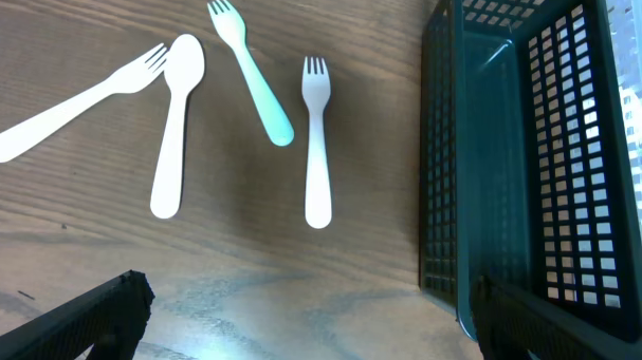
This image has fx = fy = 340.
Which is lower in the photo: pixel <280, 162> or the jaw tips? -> the jaw tips
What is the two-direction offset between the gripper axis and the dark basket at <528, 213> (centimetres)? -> right by 20.2, down by 10.0
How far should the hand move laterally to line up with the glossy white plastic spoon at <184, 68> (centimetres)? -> left by 10.8
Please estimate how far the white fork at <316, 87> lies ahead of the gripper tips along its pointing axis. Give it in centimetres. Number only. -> 24.6
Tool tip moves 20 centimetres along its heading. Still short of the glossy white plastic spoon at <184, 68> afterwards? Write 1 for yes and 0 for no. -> 1
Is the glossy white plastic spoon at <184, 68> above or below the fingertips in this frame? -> above
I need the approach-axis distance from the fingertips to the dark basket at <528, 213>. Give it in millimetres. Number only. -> 191
